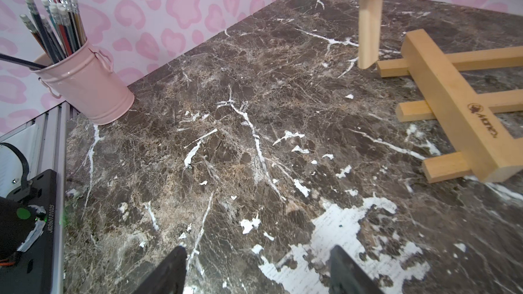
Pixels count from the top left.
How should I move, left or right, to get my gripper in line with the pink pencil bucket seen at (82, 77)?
Left
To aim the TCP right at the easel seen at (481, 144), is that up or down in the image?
Up
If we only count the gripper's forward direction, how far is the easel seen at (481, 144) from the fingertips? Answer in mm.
85 mm
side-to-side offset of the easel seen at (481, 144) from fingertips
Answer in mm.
186 mm to the right
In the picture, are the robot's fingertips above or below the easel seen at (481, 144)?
Below
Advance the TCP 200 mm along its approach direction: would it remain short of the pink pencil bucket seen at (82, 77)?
Yes
